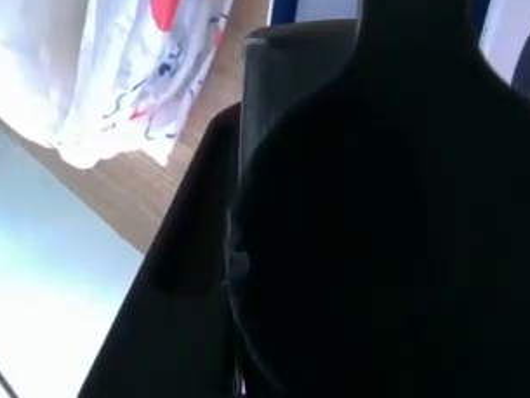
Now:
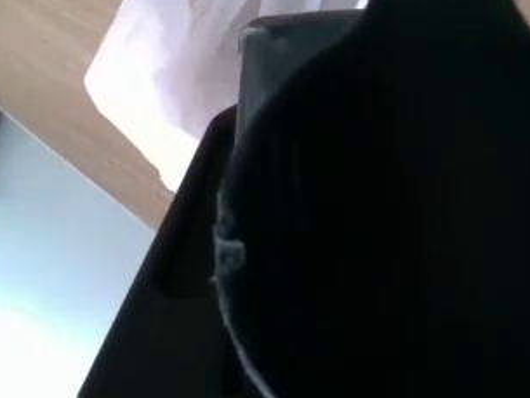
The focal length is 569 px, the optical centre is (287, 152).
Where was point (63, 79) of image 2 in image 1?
out of view
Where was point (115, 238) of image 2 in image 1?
hidden
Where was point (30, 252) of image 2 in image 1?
[84, 225]
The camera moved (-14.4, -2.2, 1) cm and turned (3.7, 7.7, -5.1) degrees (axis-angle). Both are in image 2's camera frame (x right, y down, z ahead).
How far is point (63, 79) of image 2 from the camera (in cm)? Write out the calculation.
In image 1: out of view, so can't triangulate
Estimated depth: about 47.9 cm
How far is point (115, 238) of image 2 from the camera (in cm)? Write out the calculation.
In image 1: hidden, so can't triangulate
Estimated depth: about 147.8 cm
